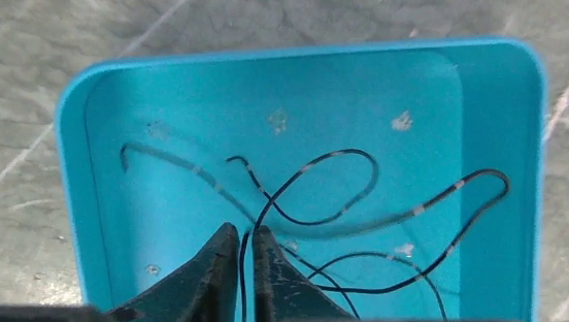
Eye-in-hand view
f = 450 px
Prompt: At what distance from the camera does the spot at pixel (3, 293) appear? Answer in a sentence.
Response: Along the camera's viewing axis, the spot at pixel (3, 293) is 197mm out.

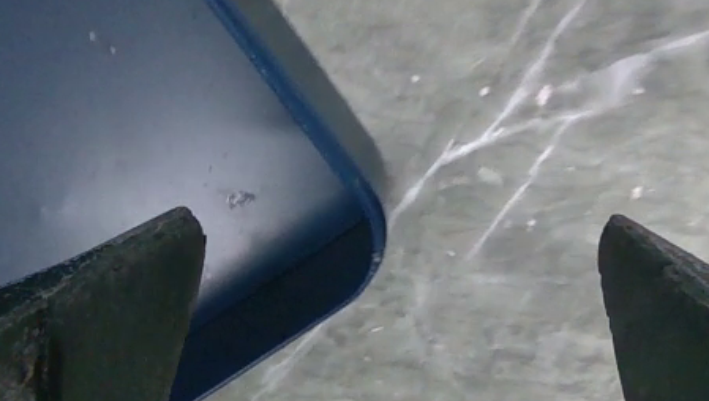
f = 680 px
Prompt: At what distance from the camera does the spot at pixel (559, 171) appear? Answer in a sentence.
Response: Along the camera's viewing axis, the spot at pixel (559, 171) is 226mm out.

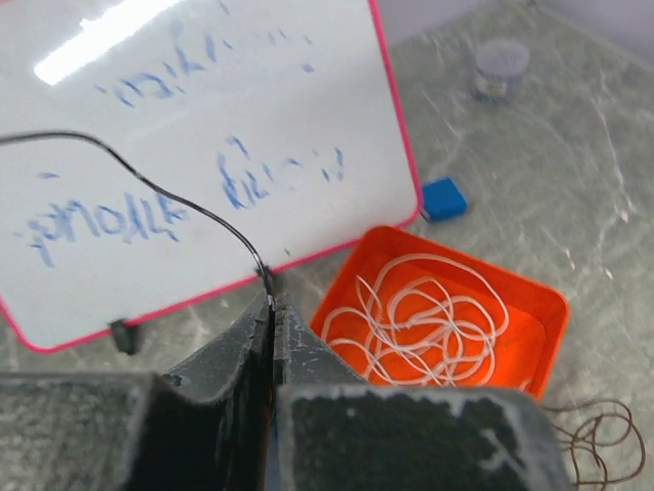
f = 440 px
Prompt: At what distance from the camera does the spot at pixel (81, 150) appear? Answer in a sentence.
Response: Along the camera's viewing axis, the spot at pixel (81, 150) is 367mm out.

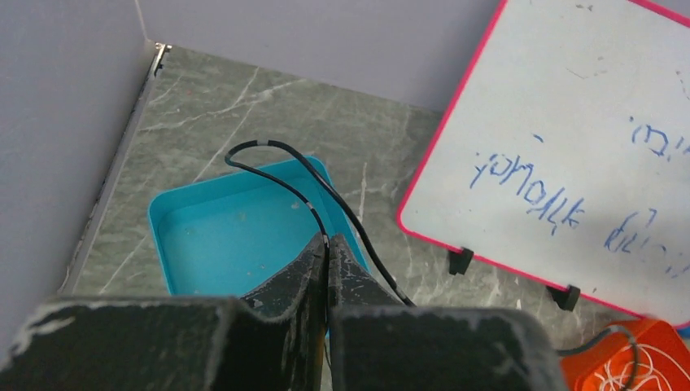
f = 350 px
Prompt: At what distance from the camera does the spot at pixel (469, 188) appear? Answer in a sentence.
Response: Along the camera's viewing axis, the spot at pixel (469, 188) is 393mm out.

